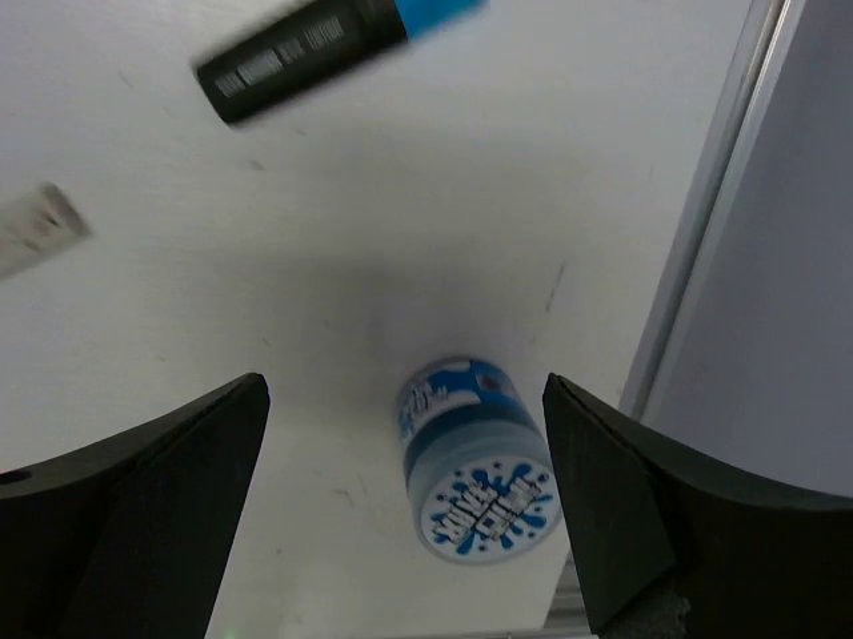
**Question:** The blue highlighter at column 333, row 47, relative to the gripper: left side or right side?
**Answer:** Left.

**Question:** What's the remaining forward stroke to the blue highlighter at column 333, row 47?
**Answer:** ~10.5 cm.

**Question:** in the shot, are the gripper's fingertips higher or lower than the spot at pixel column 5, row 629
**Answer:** Higher.

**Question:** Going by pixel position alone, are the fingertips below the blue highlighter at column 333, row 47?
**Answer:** Yes.

